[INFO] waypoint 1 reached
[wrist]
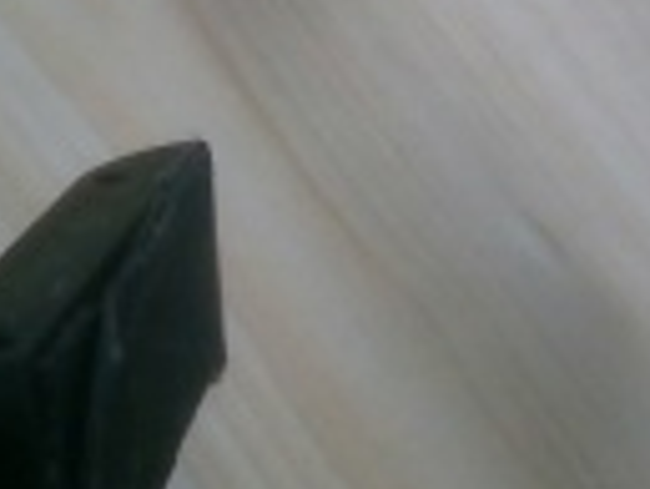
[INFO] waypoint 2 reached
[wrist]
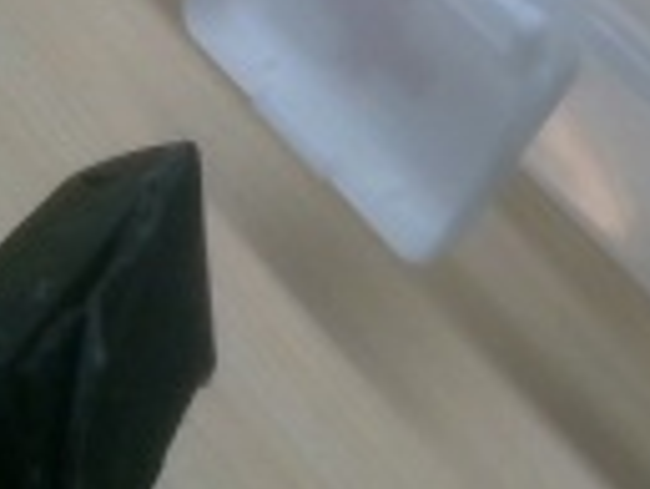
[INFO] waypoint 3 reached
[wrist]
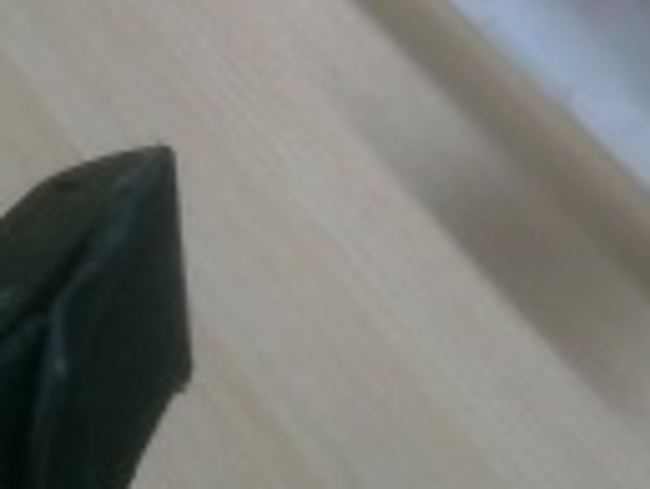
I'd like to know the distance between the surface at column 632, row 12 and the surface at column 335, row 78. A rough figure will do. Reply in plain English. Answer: About 9 centimeters, straight-line.
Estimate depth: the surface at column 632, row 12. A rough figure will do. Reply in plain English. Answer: Its depth is about 17 centimeters.
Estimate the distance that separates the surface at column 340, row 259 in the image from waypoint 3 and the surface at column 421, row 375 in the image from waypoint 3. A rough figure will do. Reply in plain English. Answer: Close to 3 centimeters.
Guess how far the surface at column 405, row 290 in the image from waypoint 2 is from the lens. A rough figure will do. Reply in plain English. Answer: Close to 24 centimeters.
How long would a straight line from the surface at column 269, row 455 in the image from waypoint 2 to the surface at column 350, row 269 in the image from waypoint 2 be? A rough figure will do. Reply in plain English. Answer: Somewhere around 4 centimeters.
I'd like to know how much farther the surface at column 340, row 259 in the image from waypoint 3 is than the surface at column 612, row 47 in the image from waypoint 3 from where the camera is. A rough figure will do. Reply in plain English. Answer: 6 centimeters farther.
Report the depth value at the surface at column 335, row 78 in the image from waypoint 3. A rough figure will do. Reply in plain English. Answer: About 24 centimeters.
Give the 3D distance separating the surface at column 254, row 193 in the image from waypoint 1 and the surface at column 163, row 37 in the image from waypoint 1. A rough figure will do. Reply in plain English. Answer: Roughly 3 centimeters in a straight line.
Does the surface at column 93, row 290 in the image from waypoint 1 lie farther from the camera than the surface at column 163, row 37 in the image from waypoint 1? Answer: no
